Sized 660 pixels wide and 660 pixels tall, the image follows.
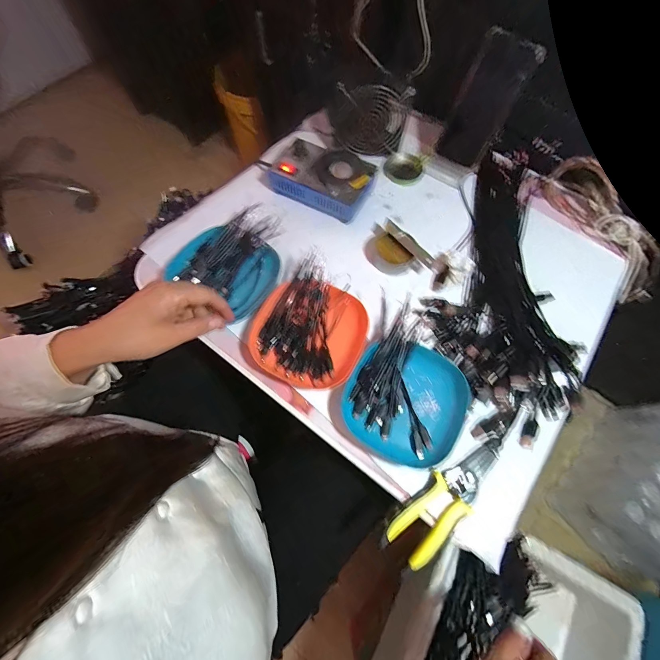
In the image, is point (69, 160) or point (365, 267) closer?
point (365, 267)

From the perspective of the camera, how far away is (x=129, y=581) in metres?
0.194

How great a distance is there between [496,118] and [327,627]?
104.3 centimetres

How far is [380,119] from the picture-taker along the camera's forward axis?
499 millimetres

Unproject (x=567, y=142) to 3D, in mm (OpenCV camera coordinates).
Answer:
(387, -306, 507)

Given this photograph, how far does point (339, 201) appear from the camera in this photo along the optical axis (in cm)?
47.4

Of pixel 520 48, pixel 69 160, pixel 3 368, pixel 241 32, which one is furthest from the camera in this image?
pixel 69 160

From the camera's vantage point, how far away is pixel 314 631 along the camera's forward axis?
690 mm

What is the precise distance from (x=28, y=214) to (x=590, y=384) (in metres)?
1.911

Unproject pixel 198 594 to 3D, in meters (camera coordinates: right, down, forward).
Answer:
(-0.093, 0.187, 0.219)

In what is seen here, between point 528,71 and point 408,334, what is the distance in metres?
0.416

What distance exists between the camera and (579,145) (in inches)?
19.89

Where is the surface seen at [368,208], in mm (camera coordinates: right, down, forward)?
(63, -197, 507)

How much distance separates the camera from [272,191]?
19.44 inches

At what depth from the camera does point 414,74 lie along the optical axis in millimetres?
542

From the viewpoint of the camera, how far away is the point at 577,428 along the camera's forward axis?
88.5 centimetres

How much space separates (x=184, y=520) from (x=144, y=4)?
1.119 metres

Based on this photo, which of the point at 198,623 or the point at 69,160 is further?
the point at 69,160

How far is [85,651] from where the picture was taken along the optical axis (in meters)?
0.161

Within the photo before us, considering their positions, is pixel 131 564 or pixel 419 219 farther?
pixel 419 219

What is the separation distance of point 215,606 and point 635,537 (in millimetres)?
850

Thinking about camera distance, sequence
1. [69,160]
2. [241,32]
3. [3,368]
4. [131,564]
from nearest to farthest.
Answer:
[131,564]
[3,368]
[241,32]
[69,160]

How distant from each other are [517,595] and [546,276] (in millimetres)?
472
